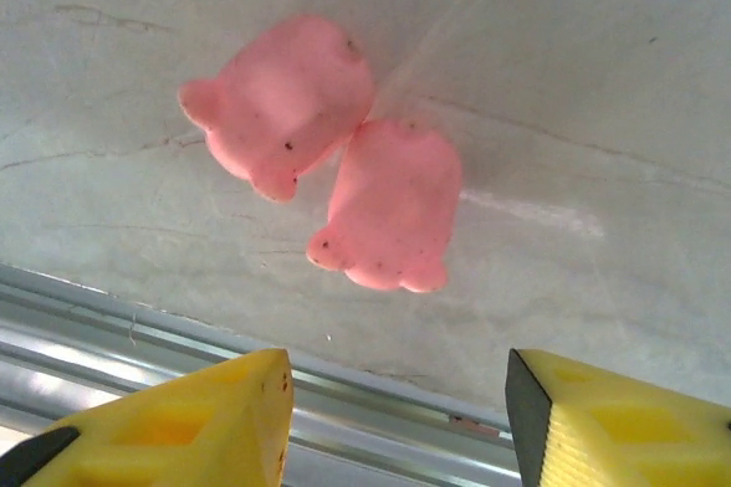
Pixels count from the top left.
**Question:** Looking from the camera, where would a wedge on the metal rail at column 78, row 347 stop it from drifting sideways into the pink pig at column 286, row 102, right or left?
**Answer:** Right.

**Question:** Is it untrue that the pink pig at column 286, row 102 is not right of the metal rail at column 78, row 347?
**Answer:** Yes.

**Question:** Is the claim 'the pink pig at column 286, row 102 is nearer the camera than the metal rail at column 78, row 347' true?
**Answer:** Yes.

